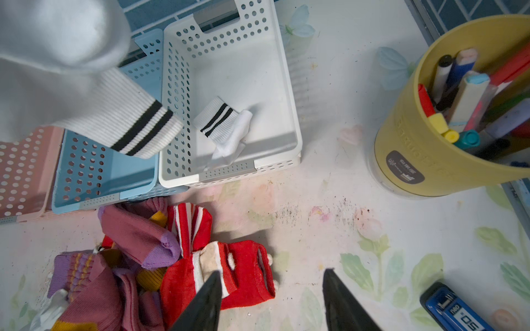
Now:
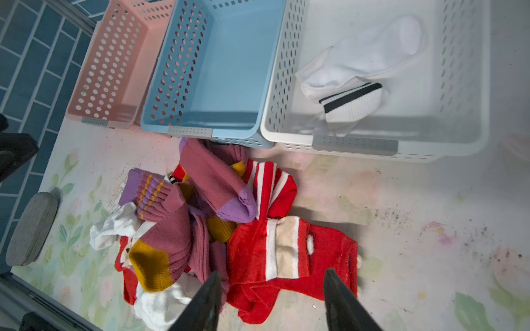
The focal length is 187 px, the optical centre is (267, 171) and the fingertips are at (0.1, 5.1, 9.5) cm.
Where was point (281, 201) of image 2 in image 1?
[200, 233]
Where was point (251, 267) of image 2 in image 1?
[185, 303]
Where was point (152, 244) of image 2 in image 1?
[74, 319]
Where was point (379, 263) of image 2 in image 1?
[287, 254]
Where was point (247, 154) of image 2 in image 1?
[165, 202]
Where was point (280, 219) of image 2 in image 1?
[202, 249]
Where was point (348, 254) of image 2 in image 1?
[260, 257]
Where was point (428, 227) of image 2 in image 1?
[311, 212]
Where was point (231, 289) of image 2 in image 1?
out of view
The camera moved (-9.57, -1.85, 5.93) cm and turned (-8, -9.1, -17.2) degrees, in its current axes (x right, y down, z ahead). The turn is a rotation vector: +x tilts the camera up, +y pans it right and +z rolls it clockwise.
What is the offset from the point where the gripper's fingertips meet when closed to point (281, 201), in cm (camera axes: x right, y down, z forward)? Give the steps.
Match in image 1: (200, 233)
Lens distortion: small
Without the rotation = (200, 233) rotated by (8, 9.1, 17.2) degrees = (223, 187)
Parallax in x = 223 − 281 = -58 px
Pixels from centre = 223 − 267 = -44 px
Depth = (focal length × move right − pixels from centre × move ahead) ÷ parallax = (187 × (-9.57) − (-44) × 5.93) ÷ (-58) = (-1789.59 − (-260.92)) ÷ (-58) = -1528.67 ÷ (-58) = 26.4 cm
Right of the camera ≈ 2.0 cm
Down from the camera ≈ 4.0 cm
From the fingertips = (right, down, depth) − fingertips = (2.0, 4.0, 26.4) − (0.1, 5.1, 9.5) = (1.9, -1.1, 16.9) cm
If I closed now, would that point be between the fingertips? no
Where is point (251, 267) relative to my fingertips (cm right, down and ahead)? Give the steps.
Match in image 1: (185, 303)
Lens distortion: small
Without the rotation = (185, 303) rotated by (8, 9.1, 17.2) degrees = (196, 239)
Parallax in x = 196 − 251 = -55 px
Pixels from centre = 196 − 267 = -71 px
Depth = (focal length × move right − pixels from centre × move ahead) ÷ parallax = (187 × (-9.57) − (-71) × 5.93) ÷ (-55) = (-1789.59 − (-421.03)) ÷ (-55) = -1368.56 ÷ (-55) = 24.9 cm
Right of the camera ≈ -2.1 cm
Down from the camera ≈ 12.0 cm
From the fingertips = (right, down, depth) − fingertips = (-2.1, 12.0, 24.9) − (0.1, 5.1, 9.5) = (-2.2, 6.9, 15.4) cm
If I closed now, would that point be between the fingertips? no
